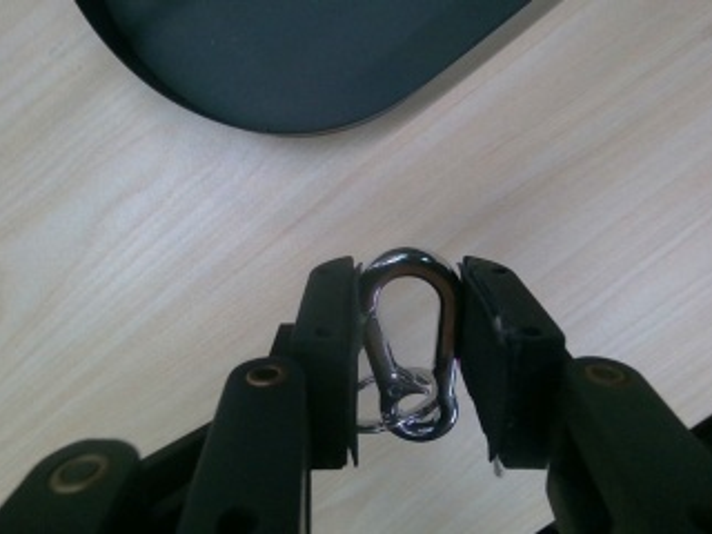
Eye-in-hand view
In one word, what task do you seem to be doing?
Grasping
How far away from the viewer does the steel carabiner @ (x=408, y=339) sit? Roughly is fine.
~214 millimetres
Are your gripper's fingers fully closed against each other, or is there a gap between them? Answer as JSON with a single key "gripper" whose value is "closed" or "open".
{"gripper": "open"}
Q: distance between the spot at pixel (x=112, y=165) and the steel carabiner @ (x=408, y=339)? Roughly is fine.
~142 millimetres
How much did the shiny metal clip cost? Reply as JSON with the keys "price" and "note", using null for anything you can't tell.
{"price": null, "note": "The price can't be told from the photo."}
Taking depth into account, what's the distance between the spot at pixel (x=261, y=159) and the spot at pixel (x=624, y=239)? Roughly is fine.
~159 millimetres
